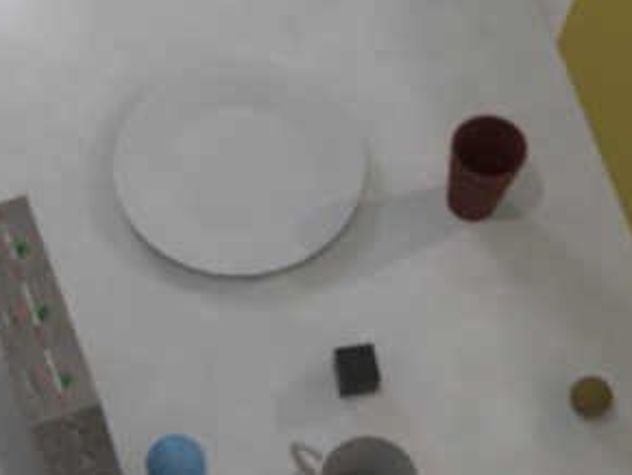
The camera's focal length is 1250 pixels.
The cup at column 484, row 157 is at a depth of 1.31 meters.
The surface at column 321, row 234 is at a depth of 1.29 meters.
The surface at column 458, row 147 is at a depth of 1.28 meters.
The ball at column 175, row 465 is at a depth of 1.13 meters.
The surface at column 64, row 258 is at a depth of 1.28 meters.
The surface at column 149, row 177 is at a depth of 1.32 meters.
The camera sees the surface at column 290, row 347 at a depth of 1.25 meters.
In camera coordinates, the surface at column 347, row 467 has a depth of 1.18 meters.
